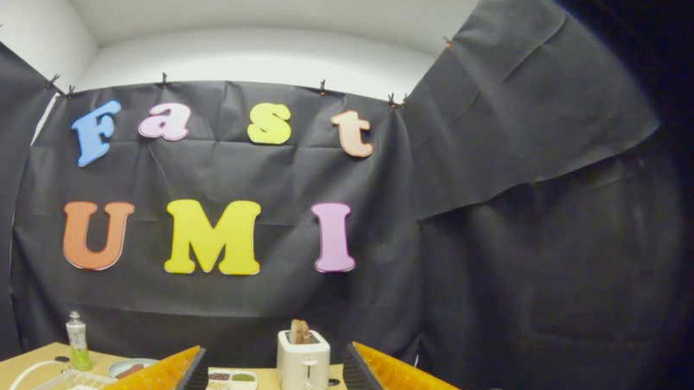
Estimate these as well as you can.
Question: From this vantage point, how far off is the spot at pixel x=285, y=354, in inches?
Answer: 21 in

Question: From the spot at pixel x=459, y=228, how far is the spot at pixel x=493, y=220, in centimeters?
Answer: 17 cm

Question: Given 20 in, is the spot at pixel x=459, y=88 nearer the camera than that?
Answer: No

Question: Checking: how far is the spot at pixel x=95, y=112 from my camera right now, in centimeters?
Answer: 86 cm

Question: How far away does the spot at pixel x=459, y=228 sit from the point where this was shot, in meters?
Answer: 0.94 m

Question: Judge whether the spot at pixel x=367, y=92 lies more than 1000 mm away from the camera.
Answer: Yes

